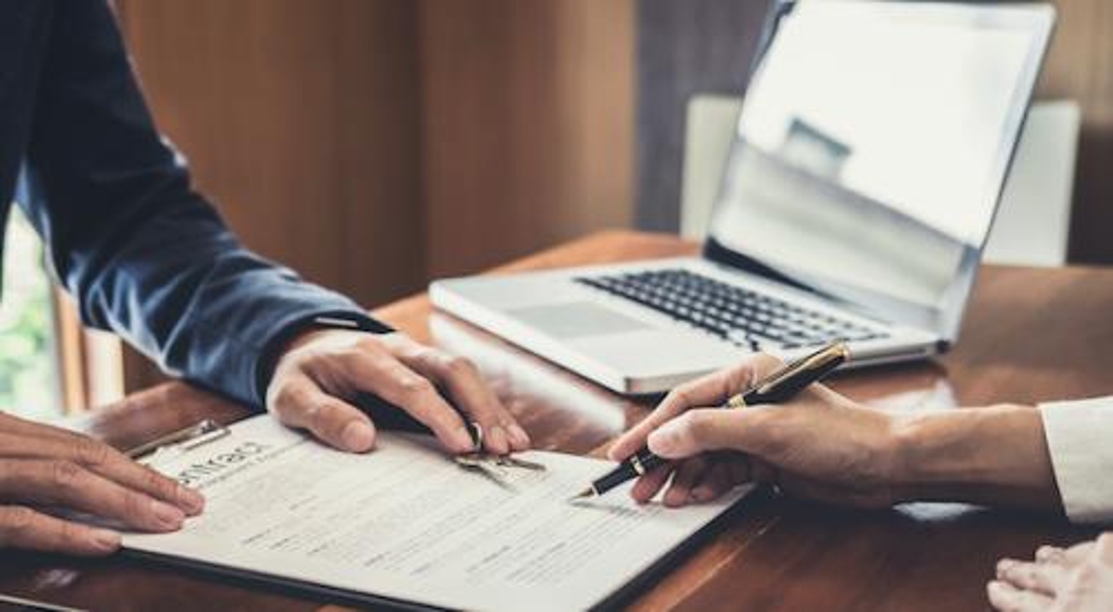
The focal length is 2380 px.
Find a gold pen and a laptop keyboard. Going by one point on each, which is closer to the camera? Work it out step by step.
Gold pen: pixel (746, 397), depth ≈ 106.1 cm
Laptop keyboard: pixel (729, 310), depth ≈ 140.2 cm
Compare the depths: 106.1 < 140.2
Closer: gold pen
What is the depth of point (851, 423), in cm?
105.4
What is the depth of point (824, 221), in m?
1.501
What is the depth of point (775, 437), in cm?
103.9
